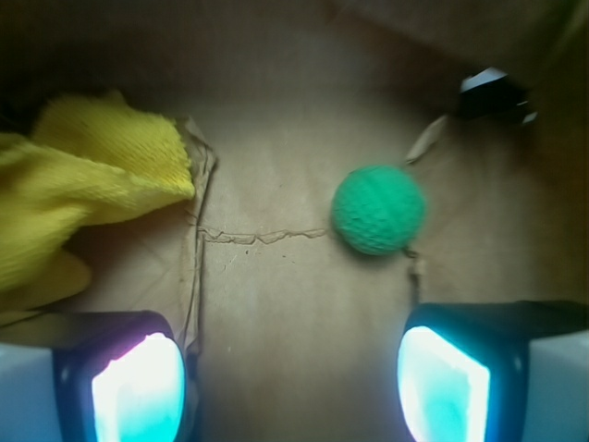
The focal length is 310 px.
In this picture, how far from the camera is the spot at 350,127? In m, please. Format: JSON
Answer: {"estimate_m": 0.169}
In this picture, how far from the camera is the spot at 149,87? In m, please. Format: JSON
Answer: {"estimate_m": 0.151}
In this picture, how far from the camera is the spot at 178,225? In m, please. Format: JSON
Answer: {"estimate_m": 0.143}
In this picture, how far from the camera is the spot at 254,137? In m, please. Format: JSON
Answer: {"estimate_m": 0.162}
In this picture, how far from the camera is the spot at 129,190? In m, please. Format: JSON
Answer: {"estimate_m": 0.102}
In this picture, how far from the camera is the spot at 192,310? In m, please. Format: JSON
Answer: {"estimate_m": 0.134}
